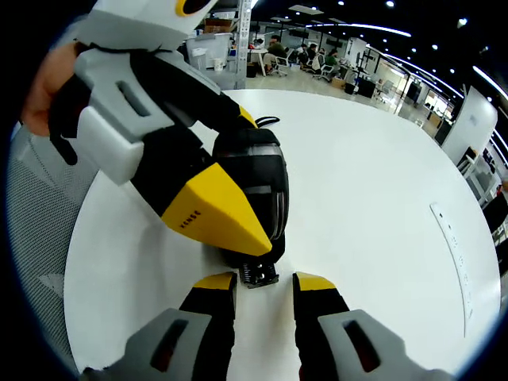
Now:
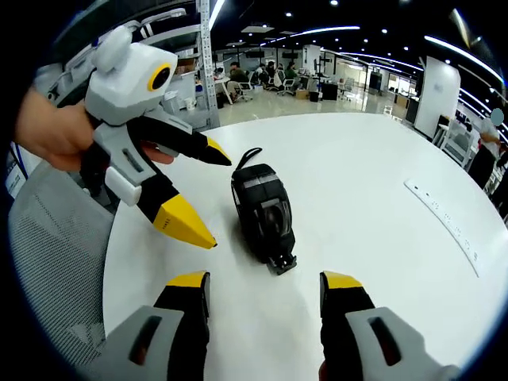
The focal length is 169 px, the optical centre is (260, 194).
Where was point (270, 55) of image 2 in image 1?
[314, 38]
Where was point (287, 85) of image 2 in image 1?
[325, 70]
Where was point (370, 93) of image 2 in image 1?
[405, 102]
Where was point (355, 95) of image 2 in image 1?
[390, 99]
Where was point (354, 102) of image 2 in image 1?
[387, 106]
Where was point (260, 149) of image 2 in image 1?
[277, 120]
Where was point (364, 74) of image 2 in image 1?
[404, 82]
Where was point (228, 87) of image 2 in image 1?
[265, 59]
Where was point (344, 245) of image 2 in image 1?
[347, 267]
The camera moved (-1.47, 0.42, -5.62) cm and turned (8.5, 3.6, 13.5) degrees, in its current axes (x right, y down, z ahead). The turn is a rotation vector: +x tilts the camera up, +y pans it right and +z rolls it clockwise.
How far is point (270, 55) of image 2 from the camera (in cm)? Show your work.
In image 1: (314, 38)
Lens distortion: too large to triangulate
Depth by eye ≈ 433.3 cm
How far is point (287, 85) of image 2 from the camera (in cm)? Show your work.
In image 1: (325, 70)
Lens distortion: too large to triangulate
Depth by eye ≈ 434.6 cm
